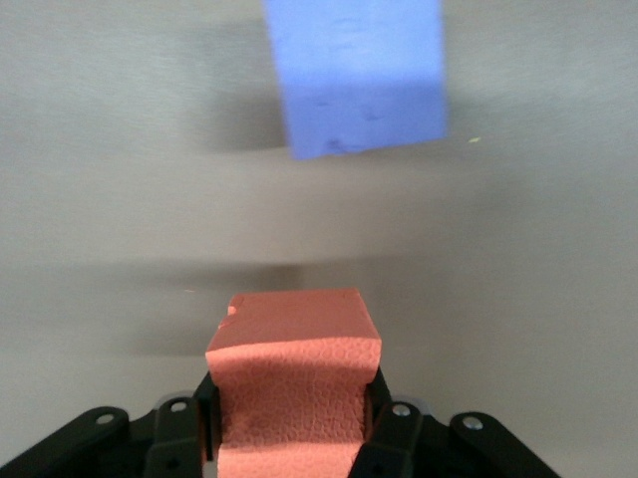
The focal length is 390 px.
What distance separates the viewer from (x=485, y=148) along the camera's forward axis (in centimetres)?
21.4

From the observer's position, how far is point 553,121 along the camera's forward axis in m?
0.212

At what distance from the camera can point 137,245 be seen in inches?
8.51

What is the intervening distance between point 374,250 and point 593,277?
0.484ft

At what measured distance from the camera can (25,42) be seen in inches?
7.05

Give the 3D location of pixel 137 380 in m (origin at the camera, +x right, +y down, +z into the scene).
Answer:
(-0.119, 0.088, 0.246)

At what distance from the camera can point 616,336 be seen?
0.266 m

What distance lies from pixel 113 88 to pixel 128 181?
0.046 meters

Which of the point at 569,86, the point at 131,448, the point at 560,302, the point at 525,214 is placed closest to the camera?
the point at 131,448

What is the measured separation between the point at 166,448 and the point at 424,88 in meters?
0.142

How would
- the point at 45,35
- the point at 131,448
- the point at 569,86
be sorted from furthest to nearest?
the point at 569,86, the point at 45,35, the point at 131,448

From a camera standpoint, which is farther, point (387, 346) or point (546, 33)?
point (387, 346)

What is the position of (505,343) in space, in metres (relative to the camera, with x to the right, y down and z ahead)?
(0.124, 0.068, 0.260)

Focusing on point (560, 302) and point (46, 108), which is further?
point (560, 302)

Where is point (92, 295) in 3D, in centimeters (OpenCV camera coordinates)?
(-13.4, 3.0, 22.4)

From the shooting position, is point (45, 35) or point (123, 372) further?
point (123, 372)

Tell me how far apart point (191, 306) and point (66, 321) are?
0.075 m

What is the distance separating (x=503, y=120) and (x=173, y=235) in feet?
0.633

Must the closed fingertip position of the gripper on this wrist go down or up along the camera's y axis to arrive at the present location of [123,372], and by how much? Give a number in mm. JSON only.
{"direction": "down", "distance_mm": 20}

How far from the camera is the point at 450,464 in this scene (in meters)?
0.103

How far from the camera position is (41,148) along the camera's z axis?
19.5 centimetres

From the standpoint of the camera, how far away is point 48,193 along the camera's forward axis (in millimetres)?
203

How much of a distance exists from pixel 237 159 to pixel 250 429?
13.3 centimetres

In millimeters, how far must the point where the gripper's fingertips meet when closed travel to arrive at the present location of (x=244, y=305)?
42

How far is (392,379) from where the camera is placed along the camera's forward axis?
263mm

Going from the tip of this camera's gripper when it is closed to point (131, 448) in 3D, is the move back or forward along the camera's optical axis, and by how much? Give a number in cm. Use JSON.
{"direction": "back", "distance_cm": 6.0}

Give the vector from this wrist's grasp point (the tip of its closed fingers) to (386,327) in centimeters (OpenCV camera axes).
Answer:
(5.1, -0.8, 8.4)
